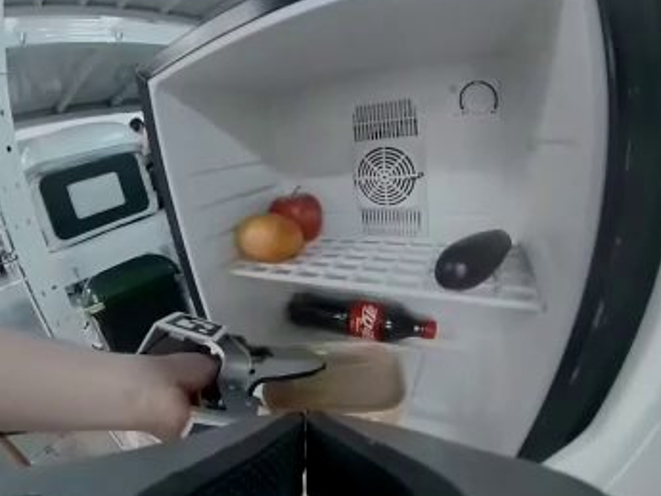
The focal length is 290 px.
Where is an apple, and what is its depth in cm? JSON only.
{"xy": [299, 213], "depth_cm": 39.6}
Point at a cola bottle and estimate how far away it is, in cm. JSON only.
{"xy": [364, 318], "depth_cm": 42.7}
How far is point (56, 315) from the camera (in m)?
0.406
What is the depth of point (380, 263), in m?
0.322
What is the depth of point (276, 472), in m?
0.084
